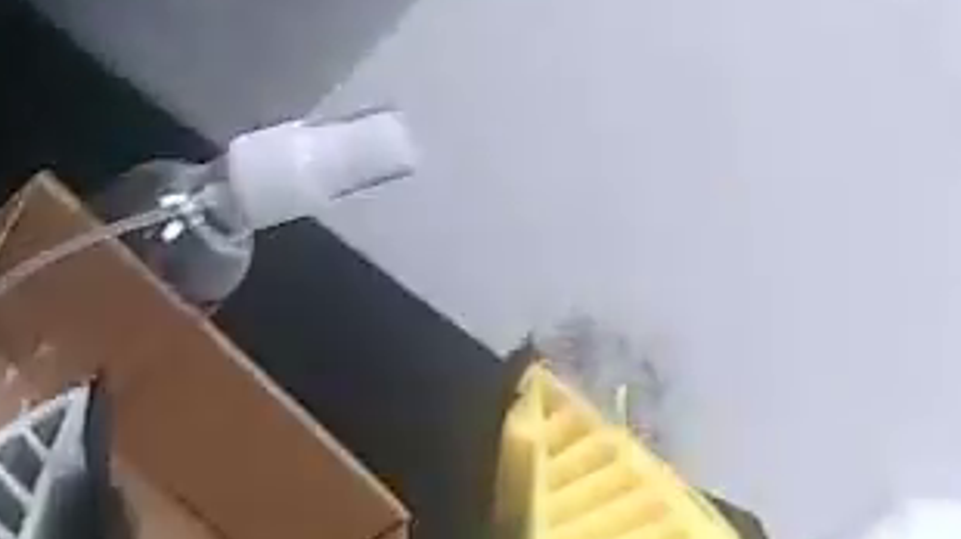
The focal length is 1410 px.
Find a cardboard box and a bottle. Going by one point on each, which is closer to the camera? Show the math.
Cardboard box: pixel (274, 534), depth ≈ 42.0 cm
Bottle: pixel (286, 171), depth ≈ 32.4 cm
Compare the depths: 32.4 < 42.0
Closer to the camera: bottle
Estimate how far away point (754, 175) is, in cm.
84.9
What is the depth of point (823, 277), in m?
0.823
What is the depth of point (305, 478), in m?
0.409
